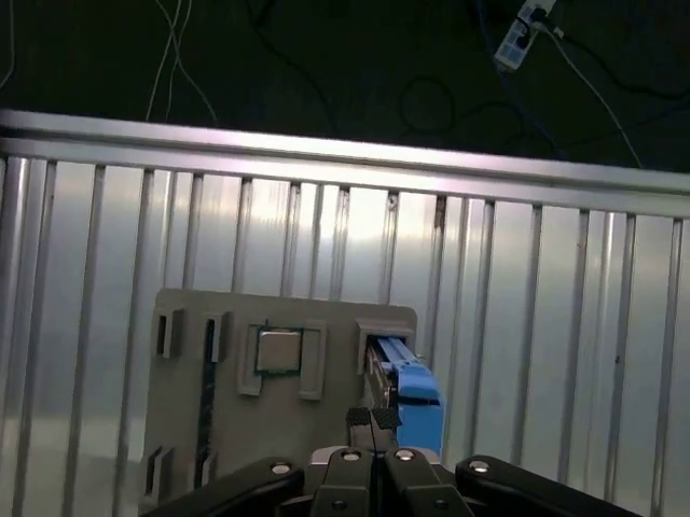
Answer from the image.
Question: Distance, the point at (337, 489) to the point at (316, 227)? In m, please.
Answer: I get 0.269 metres.

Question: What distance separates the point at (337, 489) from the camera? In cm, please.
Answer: Depth: 9.5 centimetres.

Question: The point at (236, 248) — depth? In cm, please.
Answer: Estimated at 35.1 centimetres.

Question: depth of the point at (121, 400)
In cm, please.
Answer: 34.3 centimetres from the camera.

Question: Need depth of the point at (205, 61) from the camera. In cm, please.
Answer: Depth: 117.4 centimetres.

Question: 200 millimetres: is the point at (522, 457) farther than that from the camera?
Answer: Yep

